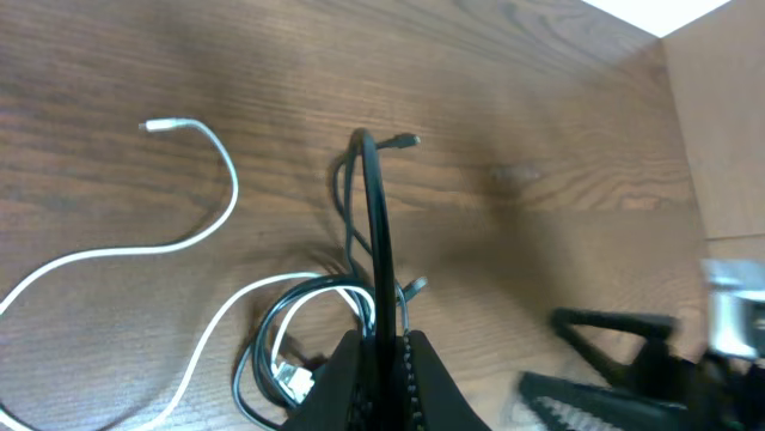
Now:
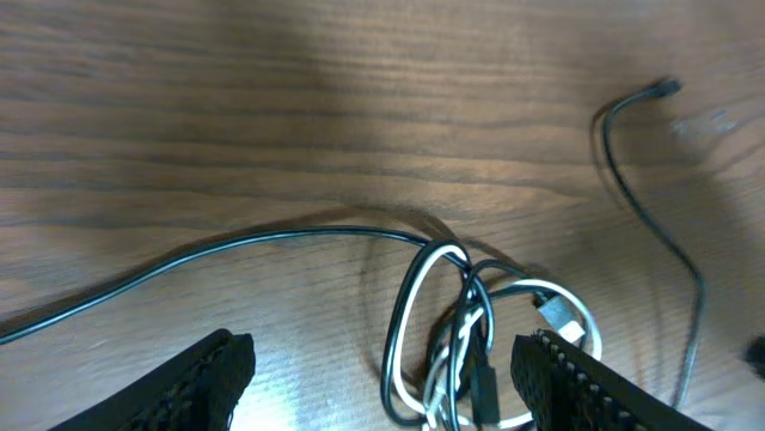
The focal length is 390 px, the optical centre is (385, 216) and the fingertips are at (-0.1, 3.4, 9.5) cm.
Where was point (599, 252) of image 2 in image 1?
[441, 245]
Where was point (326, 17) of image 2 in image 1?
[254, 78]
